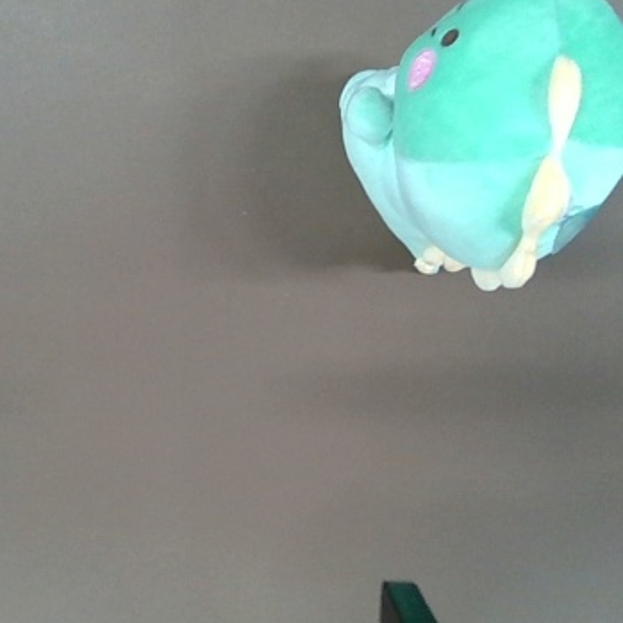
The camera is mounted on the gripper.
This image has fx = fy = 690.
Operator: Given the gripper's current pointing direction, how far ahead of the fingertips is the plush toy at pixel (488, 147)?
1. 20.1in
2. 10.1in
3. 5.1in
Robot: 3
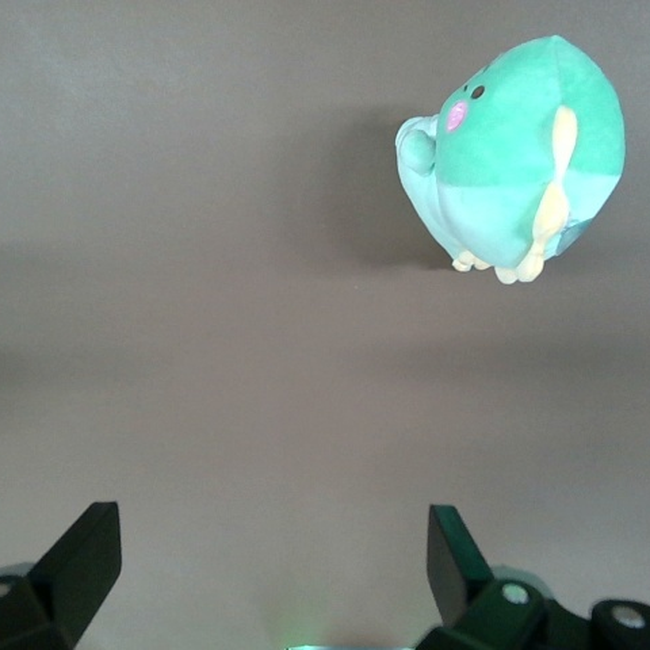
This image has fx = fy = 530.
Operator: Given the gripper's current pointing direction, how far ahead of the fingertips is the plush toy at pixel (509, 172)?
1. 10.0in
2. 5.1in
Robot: 2
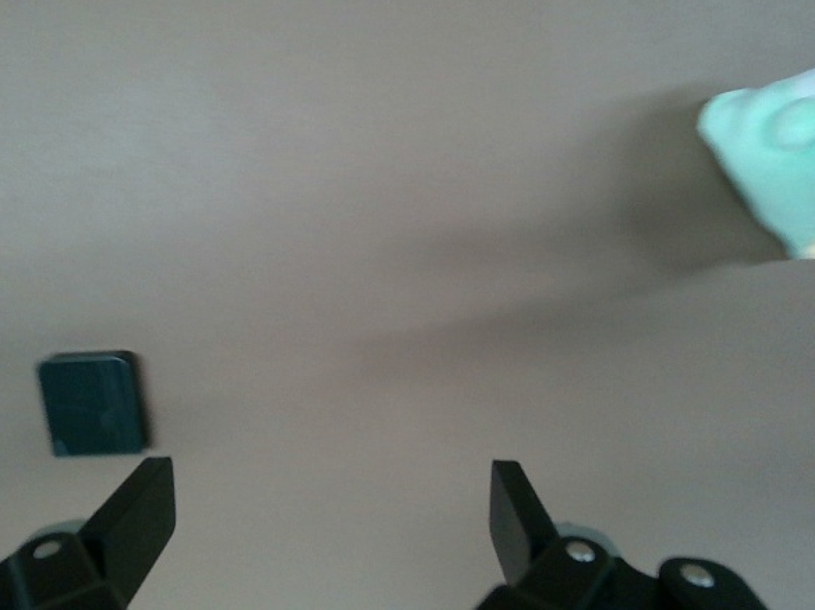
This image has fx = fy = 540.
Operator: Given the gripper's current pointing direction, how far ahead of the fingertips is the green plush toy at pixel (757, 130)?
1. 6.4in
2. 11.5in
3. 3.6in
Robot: 1
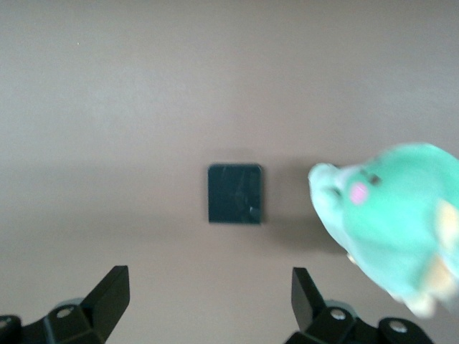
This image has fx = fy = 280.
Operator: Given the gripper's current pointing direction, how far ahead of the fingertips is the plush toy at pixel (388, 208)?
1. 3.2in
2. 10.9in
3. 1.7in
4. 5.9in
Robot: 3
